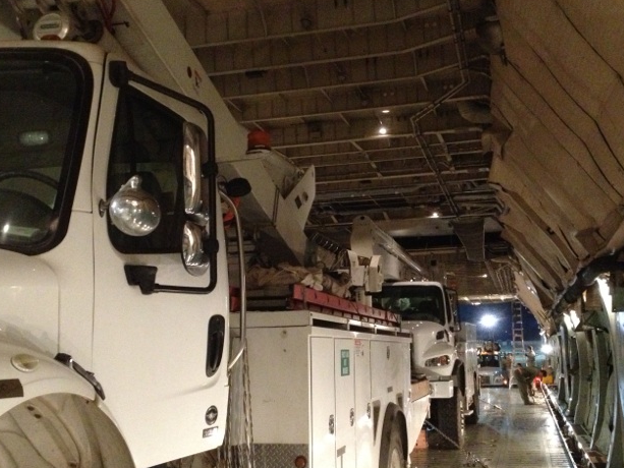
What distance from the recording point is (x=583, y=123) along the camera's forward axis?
469 centimetres

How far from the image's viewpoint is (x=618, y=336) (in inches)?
259

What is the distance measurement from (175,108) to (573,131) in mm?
3259

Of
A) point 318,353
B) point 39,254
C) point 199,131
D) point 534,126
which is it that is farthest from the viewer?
point 534,126

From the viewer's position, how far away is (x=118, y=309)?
244cm

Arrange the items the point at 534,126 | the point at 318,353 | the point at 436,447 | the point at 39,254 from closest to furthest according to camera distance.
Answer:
the point at 39,254, the point at 318,353, the point at 534,126, the point at 436,447

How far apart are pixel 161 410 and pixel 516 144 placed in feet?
17.2

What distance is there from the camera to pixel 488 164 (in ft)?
39.3

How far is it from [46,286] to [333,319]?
2433 mm

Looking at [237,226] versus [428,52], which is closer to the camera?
[237,226]

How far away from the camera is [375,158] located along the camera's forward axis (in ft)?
38.5

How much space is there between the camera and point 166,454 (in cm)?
265

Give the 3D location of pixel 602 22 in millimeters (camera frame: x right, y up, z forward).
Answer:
(1511, 1099, 3558)

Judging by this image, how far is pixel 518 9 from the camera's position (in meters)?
4.55

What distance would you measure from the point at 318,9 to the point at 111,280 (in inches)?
206

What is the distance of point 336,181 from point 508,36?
7633mm

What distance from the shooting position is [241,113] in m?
9.79

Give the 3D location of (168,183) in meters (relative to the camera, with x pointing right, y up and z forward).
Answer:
(-0.56, 0.20, 2.69)

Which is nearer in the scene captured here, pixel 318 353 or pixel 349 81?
pixel 318 353

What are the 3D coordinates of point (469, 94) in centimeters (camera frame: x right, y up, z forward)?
(199, 176, 862)

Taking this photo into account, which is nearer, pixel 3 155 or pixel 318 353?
pixel 3 155

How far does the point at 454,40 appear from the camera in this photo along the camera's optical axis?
7420 mm

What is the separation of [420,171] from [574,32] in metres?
8.40
